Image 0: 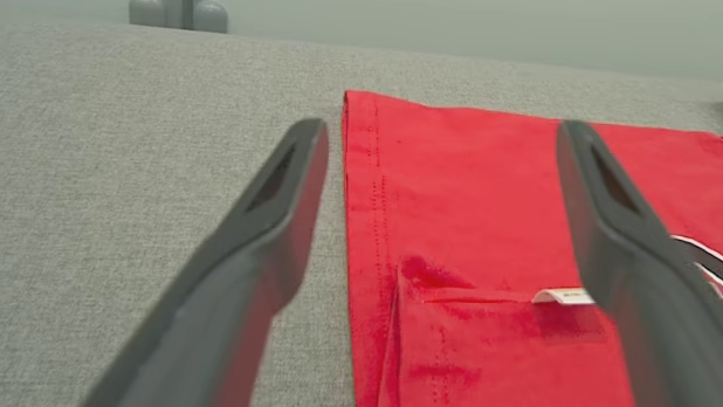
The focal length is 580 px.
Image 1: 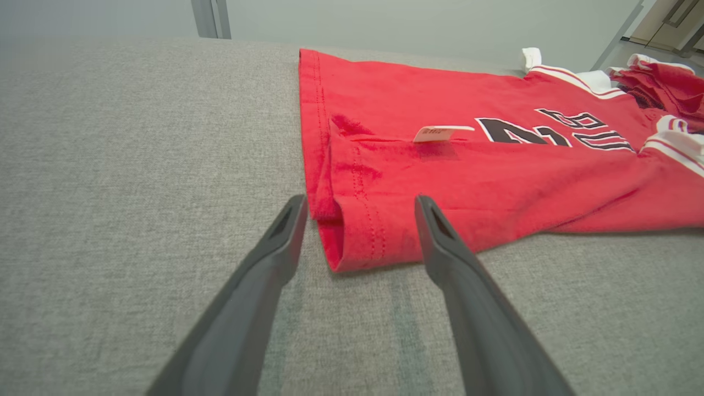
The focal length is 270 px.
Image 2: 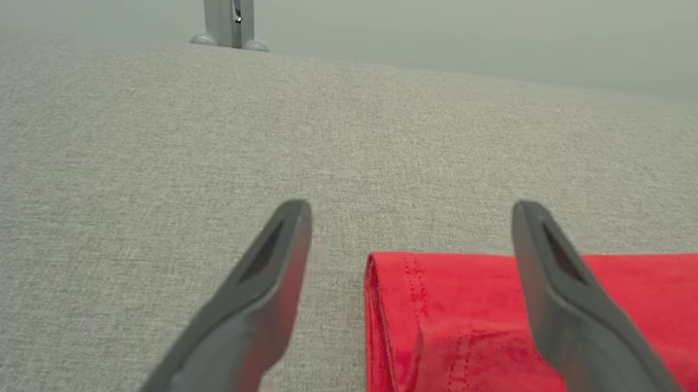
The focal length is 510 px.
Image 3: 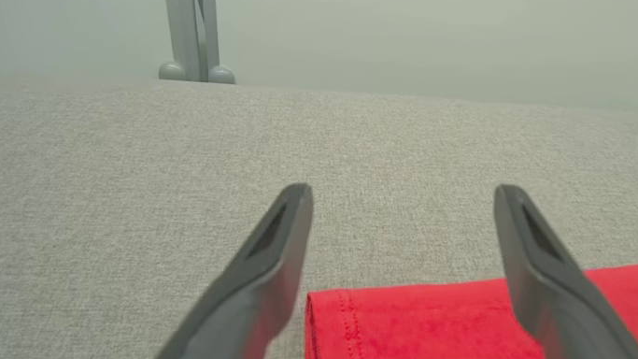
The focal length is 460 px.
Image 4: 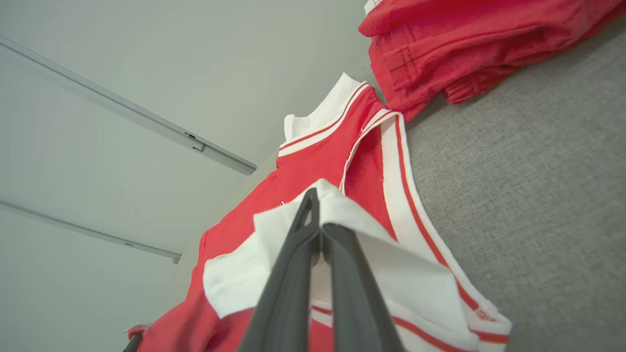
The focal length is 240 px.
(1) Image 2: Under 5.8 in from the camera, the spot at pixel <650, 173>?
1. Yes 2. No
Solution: 2
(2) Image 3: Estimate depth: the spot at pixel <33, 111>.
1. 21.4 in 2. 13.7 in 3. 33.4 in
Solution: 2
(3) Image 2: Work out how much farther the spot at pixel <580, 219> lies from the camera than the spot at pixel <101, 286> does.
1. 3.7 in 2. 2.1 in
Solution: 2
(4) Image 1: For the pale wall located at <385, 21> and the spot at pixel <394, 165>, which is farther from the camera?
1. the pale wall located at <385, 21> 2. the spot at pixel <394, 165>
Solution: 1
